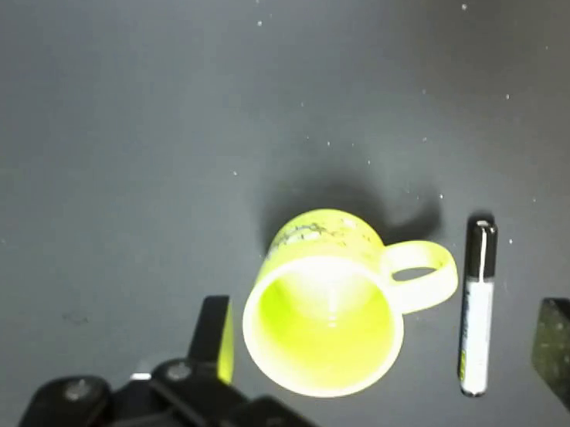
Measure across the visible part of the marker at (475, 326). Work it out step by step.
Real size ≈ 13.1 cm
Edges: (471, 396), (483, 213)
Size in the image = √((483 − 471)² + (396 − 213)²) = 183 px
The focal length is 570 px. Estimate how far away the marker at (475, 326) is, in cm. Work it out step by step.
Depth = focal length × real size / size in the image = 570 × 13.1 / 183 = 40.8 cm
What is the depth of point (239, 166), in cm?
37.9
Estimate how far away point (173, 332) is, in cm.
42.8
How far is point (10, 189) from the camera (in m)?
0.40
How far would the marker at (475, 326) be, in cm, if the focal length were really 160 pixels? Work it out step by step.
Depth = focal length × real size / size in the image = 160 × 13.1 / 183 = 11.5 cm
